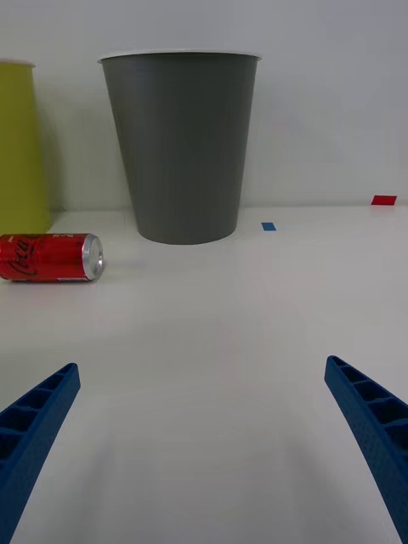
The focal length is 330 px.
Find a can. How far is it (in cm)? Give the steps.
Position in the image: (21, 257)
Opposite edges: (51, 234), (52, 280)
Apparent size = sqrt((52 - 51)**2 + (280 - 234)**2) = 46 px
Physical size ~ 5.1 cm
Depth = focal length * physical size / apparent size = 330 * 5.1 / 46 = 36.6 cm
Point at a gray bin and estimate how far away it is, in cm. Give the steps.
Position in the image: (183, 137)
Opposite edges: (180, 52), (180, 243)
Apparent size = 243 - 52 = 191 px
Physical size ~ 22.6 cm
Depth = focal length * physical size / apparent size = 330 * 22.6 / 191 = 39.0 cm
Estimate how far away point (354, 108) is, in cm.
56.0
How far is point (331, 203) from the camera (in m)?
0.638
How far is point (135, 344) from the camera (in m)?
0.283
